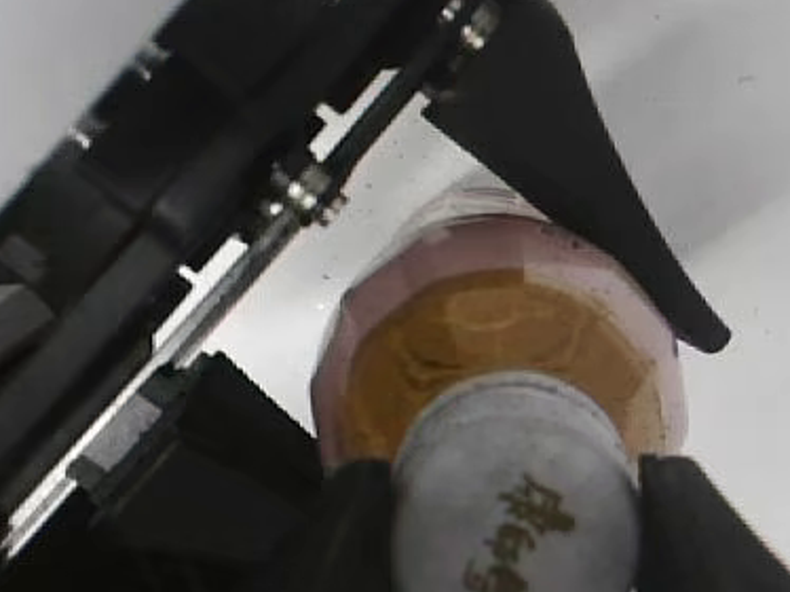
### If I want the jaws centered on the bottle vertically in the wrist view, how far up or down do I go?
1.8 centimeters up

### The white-grey cap is how far from the camera?
11.2 centimeters

